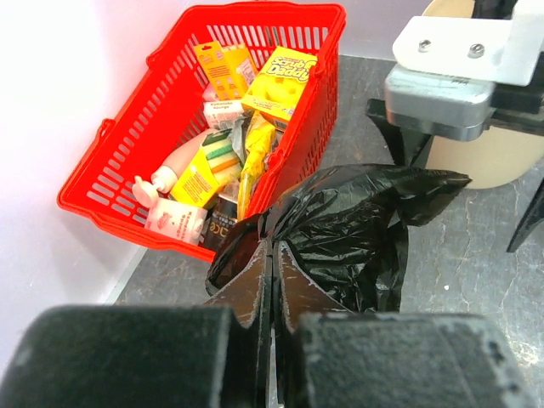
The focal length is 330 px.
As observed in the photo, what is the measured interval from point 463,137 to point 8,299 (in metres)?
0.65

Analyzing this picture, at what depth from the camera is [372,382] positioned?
0.03 meters

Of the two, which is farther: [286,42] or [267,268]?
[286,42]

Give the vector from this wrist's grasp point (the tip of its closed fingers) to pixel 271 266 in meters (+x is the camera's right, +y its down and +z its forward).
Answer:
(0.000, 0.001, -0.038)

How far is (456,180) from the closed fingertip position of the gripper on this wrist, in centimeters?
13.9

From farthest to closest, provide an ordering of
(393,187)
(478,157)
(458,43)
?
(478,157) > (393,187) > (458,43)

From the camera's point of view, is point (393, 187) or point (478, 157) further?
point (478, 157)

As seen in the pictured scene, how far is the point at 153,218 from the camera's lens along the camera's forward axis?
588 millimetres

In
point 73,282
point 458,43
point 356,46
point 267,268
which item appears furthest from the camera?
point 356,46

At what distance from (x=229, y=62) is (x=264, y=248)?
574mm

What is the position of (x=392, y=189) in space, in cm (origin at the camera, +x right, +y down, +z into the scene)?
(7.1, -1.0, 20.6)

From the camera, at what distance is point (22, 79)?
0.45 metres

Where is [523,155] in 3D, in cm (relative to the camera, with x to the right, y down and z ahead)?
(35.5, -7.1, 47.5)

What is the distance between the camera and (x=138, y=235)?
1.381 feet

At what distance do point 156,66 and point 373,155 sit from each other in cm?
43.9

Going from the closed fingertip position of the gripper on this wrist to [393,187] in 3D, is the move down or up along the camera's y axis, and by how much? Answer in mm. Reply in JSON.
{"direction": "up", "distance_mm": 31}

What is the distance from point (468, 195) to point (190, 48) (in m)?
0.58

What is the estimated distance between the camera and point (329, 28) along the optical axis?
0.55 meters

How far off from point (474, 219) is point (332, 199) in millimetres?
479

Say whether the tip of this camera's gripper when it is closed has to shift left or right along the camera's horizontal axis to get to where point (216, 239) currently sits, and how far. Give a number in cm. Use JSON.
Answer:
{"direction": "left", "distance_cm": 9.6}

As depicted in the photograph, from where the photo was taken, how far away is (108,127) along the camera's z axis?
1.759 feet

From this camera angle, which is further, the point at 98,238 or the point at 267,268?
the point at 98,238

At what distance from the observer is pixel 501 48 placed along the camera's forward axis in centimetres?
12.1

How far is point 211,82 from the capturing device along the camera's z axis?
675 millimetres

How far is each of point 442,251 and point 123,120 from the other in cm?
57.2

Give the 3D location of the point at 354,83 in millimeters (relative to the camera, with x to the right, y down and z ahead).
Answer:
(176, -277, 759)

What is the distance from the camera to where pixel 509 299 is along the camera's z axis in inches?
19.35
